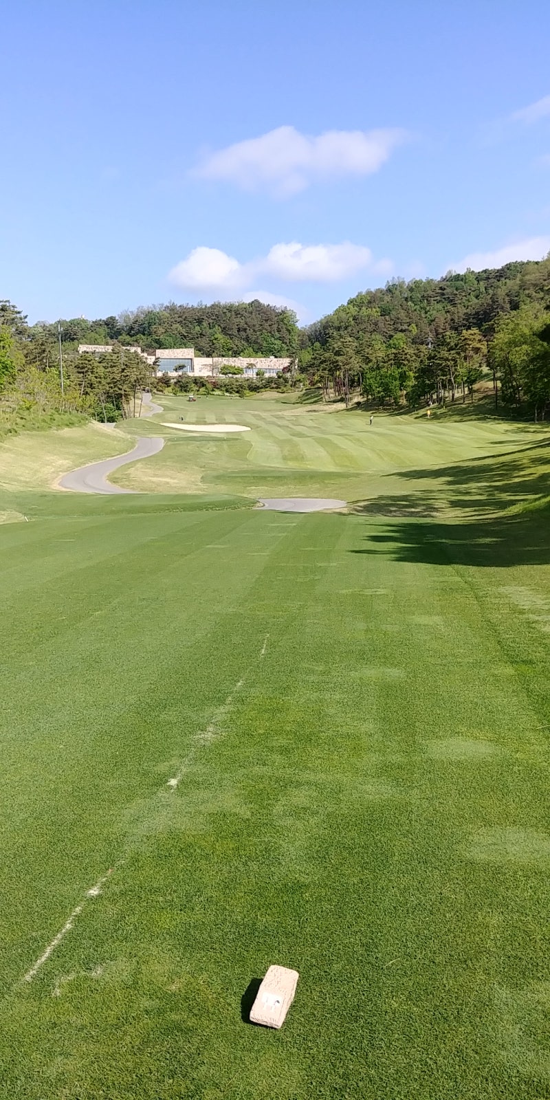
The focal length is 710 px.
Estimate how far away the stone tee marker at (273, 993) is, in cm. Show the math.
Edge pixels: (285, 967), (264, 1026)
True size across the line of sight: about 28.8 cm
Size in pixels = sqrt((285 - 264)^2 + (1026 - 967)^2) = 63 px
Depth = focal length * true size / size in pixels = 710 * 28.8 / 63 = 324.6 cm
